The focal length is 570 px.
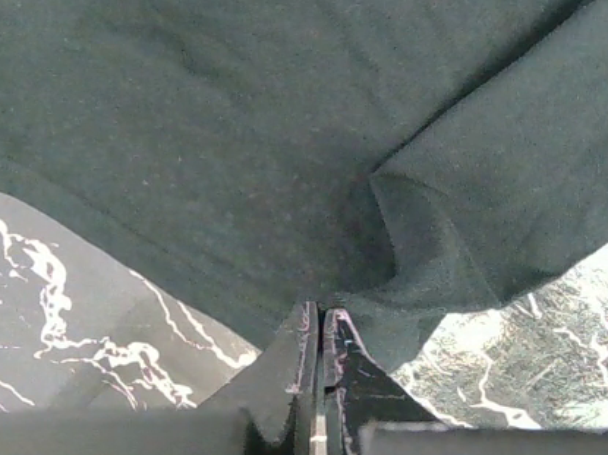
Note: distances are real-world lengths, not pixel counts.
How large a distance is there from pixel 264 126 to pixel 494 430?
0.815 ft

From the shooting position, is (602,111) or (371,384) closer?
(371,384)

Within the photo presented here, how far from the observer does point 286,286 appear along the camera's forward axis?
30.1 cm

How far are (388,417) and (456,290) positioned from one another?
0.179m

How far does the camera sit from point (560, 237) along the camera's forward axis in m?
0.247

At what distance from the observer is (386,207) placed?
0.258 metres

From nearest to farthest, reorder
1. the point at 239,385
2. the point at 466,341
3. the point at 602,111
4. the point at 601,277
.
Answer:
the point at 239,385 → the point at 602,111 → the point at 601,277 → the point at 466,341

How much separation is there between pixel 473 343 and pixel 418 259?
0.081 m

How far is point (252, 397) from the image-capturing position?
0.287 feet

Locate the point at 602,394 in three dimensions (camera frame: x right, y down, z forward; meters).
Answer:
(0.160, 0.090, 0.294)

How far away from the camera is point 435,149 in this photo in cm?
24.3

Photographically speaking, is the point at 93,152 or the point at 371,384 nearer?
the point at 371,384

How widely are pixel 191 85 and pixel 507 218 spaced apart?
0.518 feet

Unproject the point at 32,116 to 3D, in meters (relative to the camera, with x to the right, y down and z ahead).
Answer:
(-0.133, -0.054, 0.287)

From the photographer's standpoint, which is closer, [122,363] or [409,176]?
[409,176]

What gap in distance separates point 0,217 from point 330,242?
18.1 centimetres

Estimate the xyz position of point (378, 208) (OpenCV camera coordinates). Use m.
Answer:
(0.037, -0.009, 0.278)

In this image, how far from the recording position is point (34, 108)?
0.285 meters

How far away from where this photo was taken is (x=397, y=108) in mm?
252

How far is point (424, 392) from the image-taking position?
12.24 inches

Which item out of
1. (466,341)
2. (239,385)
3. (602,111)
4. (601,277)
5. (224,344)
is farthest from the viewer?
(224,344)

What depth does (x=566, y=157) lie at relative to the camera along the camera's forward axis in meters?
0.235

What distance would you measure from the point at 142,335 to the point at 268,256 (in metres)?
0.092
